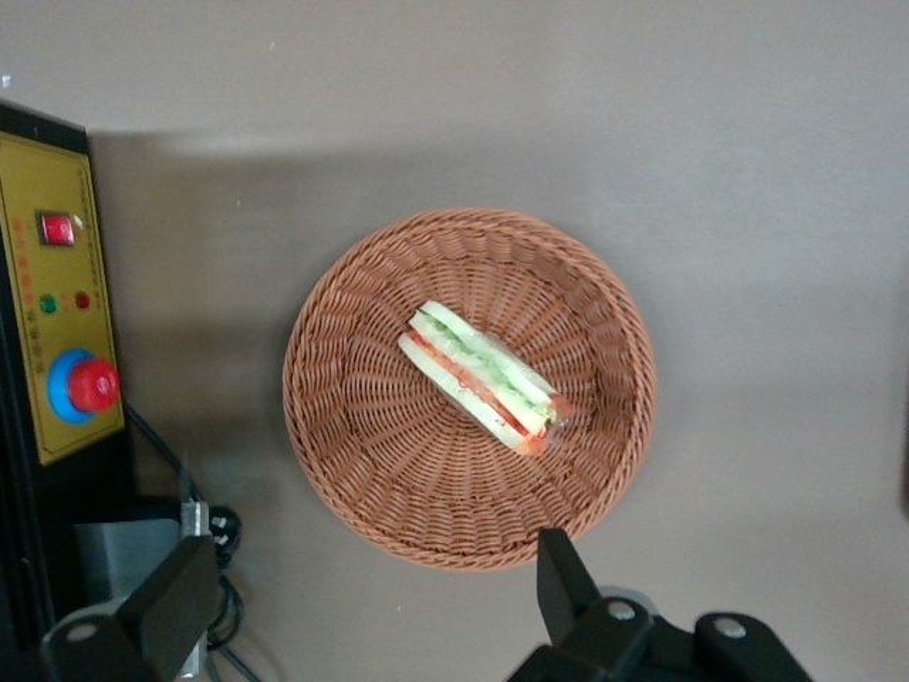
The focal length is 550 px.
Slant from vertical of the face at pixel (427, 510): 36°
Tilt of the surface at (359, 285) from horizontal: 58°
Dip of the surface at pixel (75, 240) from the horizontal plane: 85°
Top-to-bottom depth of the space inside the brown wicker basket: 0.044 metres
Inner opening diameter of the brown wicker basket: 0.277 metres
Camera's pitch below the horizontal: 81°
